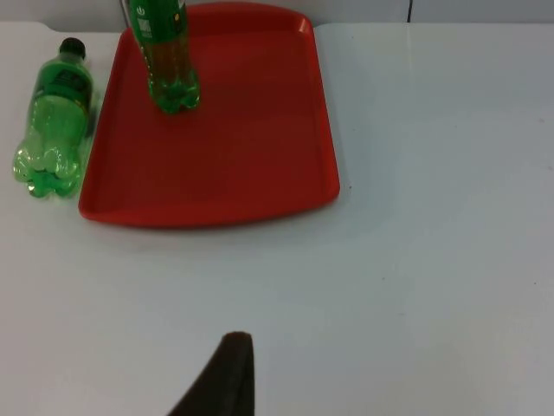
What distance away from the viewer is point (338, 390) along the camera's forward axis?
394mm

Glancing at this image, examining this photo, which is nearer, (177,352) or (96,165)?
(177,352)

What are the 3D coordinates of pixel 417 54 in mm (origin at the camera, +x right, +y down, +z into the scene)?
(179, -214, 671)

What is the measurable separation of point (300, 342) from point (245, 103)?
0.314 metres

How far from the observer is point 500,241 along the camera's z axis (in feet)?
1.557

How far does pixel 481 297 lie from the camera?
17.27 inches

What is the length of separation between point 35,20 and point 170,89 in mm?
327

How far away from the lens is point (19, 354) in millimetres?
428

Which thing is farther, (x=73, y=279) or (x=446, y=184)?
(x=446, y=184)

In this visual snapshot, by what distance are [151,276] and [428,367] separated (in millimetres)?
244

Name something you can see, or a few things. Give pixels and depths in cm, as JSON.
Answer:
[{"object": "upright bottle", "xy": [169, 53], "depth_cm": 55.3}, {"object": "tray", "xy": [241, 146], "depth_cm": 57.1}]

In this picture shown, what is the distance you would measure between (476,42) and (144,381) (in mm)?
570

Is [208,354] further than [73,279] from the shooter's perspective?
No

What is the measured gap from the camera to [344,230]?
0.493 meters

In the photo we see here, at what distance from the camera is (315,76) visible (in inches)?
25.03

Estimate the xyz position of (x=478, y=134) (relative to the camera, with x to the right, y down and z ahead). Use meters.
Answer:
(0.216, -0.095, 0.567)

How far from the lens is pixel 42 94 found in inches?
21.94

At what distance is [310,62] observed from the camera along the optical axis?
0.660 m
